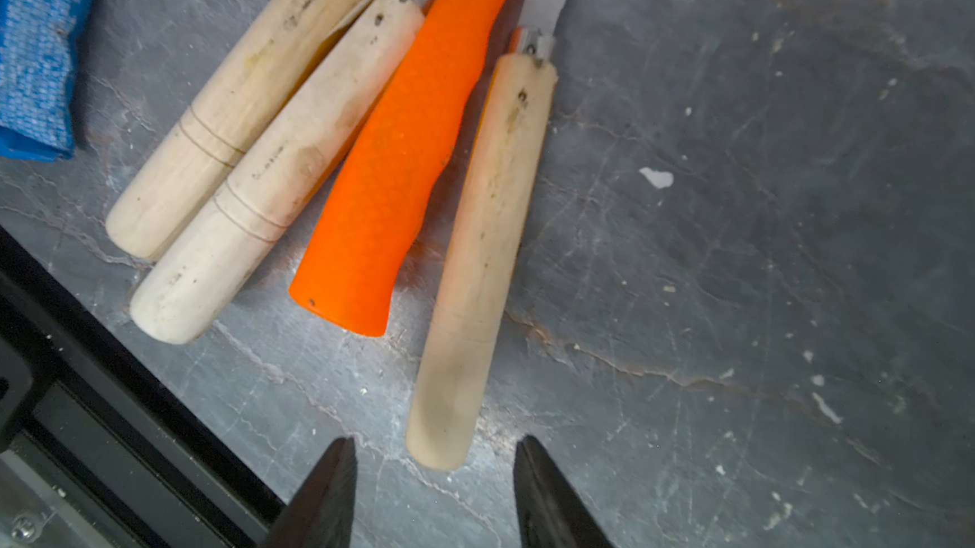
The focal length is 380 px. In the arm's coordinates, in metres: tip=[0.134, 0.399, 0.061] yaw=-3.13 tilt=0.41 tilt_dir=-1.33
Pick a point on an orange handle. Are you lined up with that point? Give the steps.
Orange handle: pixel (376, 205)
Spot straight below the gripper: (446, 405)
Error right in the picture: about -0.020 m
Error up in the picture: about 0.059 m
Picture right, in the arm's axes = (cos(yaw), sin(yaw)) = (cos(-3.13), sin(-3.13)) = (-1.000, -0.012)
Picture up, in the arm's axes = (-sin(yaw), cos(yaw)) = (0.012, -1.000)
Move = error right * picture right + error up * picture up = -0.020 * (-1.000, -0.012) + 0.059 * (0.012, -1.000) = (0.021, -0.059) m
New position = tip + move = (0.134, 0.399) + (0.021, -0.059) = (0.155, 0.340) m
Length of the move = sqrt(0.021^2 + (-0.059)^2) = 0.063 m
Lined up (within 0.02 m)? 0.063 >= 0.02, so no
